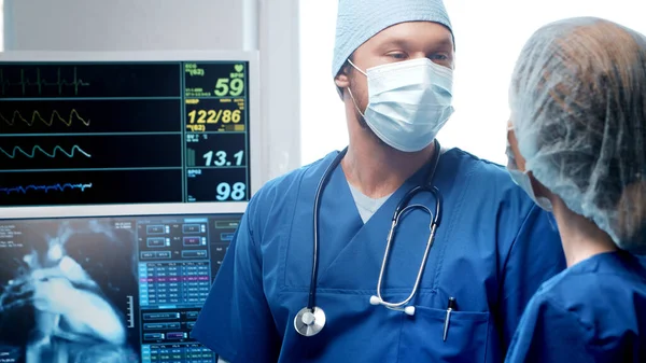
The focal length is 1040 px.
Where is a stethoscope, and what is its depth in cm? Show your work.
Location: (311, 310)
Edges: (300, 334), (440, 149)
Apparent size = sqrt((440 - 300)^2 + (334 - 149)^2) = 232 px
Actual size: about 38.0 cm
Distance = focal length * actual size / apparent size = 1040 * 38.0 / 232 = 170.3 cm
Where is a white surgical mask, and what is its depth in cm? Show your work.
Location: (408, 102)
Edges: (379, 138), (438, 65)
Apparent size = sqrt((438 - 379)^2 + (138 - 65)^2) = 94 px
Actual size: about 15.6 cm
Distance = focal length * actual size / apparent size = 1040 * 15.6 / 94 = 172.6 cm
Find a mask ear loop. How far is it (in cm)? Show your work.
Location: (351, 89)
Edges: (349, 58), (364, 119)
Apparent size = sqrt((364 - 349)^2 + (119 - 58)^2) = 63 px
Actual size: about 10.7 cm
Distance = focal length * actual size / apparent size = 1040 * 10.7 / 63 = 176.6 cm
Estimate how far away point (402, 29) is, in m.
1.740
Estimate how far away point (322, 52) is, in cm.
239.9
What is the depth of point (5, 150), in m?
2.050
